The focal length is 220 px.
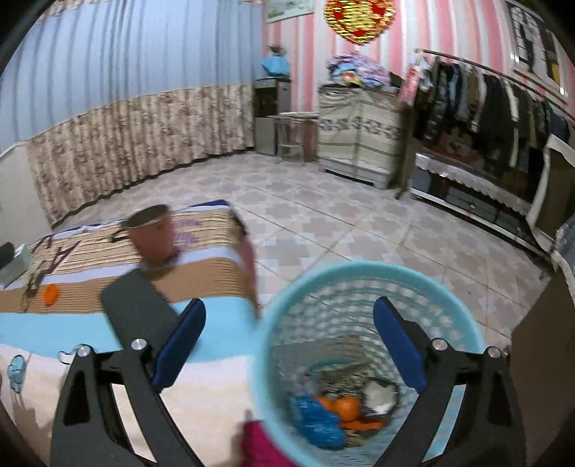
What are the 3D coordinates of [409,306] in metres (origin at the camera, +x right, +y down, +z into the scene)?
(0.166, 0.097, 0.260)

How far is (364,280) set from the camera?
0.271m

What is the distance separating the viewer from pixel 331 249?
110.9 cm

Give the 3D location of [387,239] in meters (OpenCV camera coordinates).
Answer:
(0.574, 0.020, 1.200)

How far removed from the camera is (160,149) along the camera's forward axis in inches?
80.32

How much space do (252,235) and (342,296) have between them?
96.5 centimetres

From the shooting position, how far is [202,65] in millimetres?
1855

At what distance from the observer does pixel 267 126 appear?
2537 millimetres

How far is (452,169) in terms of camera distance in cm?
136.1

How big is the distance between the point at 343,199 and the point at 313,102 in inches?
59.44

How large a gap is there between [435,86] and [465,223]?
111.4cm

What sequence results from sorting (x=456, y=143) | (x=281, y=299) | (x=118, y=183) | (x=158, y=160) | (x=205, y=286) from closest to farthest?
(x=281, y=299), (x=205, y=286), (x=456, y=143), (x=118, y=183), (x=158, y=160)

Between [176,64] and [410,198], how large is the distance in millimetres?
2765

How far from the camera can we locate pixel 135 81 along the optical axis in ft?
4.641

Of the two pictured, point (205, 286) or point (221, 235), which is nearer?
point (205, 286)

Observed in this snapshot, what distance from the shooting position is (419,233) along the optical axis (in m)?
1.251

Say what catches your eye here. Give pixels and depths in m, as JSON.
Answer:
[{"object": "basket", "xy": [359, 276], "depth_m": 0.268}, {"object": "blue bag", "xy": [316, 420], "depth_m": 0.225}]

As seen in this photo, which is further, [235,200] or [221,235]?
[235,200]
